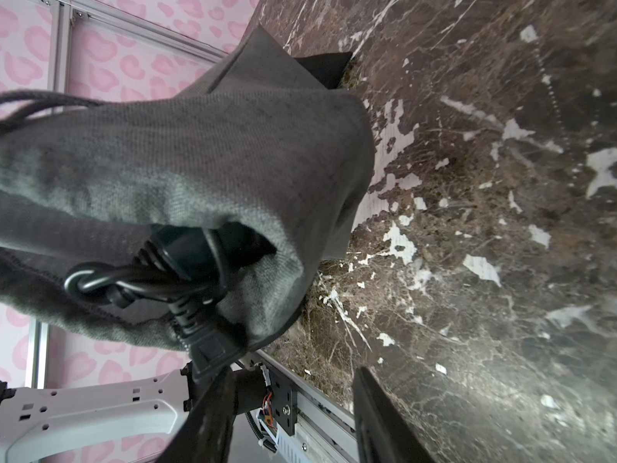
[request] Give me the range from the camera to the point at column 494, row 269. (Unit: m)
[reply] 0.190 m
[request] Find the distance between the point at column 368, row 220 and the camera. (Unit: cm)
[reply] 28.6 cm
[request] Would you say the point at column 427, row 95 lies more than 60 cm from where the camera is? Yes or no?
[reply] no
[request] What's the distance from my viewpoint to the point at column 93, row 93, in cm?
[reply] 60.0 cm
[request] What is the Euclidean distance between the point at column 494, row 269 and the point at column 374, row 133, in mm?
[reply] 164 mm
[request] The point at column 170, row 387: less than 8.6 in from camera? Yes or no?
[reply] no
